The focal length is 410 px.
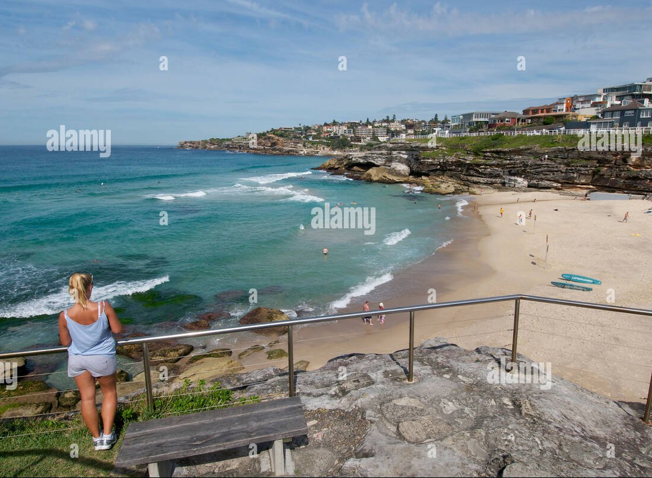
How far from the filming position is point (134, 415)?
4.79m

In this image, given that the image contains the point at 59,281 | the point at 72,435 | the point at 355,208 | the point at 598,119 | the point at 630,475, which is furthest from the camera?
the point at 598,119

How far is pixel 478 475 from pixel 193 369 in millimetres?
11607

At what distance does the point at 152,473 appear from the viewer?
3.42 meters

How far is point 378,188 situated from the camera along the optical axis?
6406 centimetres

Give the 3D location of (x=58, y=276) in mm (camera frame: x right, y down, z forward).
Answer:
(-15218, 2176, 23946)

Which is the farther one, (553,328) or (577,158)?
(577,158)

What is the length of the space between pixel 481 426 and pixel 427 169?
2684 inches

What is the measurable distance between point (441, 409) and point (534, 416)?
3.44 feet

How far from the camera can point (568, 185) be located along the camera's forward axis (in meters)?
51.5

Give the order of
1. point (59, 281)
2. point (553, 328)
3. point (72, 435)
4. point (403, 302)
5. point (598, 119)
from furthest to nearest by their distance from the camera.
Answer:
point (598, 119) > point (59, 281) > point (403, 302) > point (553, 328) > point (72, 435)

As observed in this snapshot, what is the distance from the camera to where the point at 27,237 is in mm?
32898

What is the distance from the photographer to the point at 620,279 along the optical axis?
782 inches

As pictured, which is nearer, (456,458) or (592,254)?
(456,458)

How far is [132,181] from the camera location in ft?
242

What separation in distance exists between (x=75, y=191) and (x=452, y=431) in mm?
64879

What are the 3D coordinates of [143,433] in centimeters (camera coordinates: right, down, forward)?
(-163, 174, 370)

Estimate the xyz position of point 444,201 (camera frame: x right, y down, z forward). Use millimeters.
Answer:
(14756, -4666, 49944)

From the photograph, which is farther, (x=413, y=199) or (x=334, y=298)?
(x=413, y=199)

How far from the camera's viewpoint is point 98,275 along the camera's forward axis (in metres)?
24.3

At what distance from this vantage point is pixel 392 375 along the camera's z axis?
5.75 meters

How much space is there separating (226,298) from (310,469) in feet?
56.1

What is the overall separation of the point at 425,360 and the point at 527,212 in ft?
125
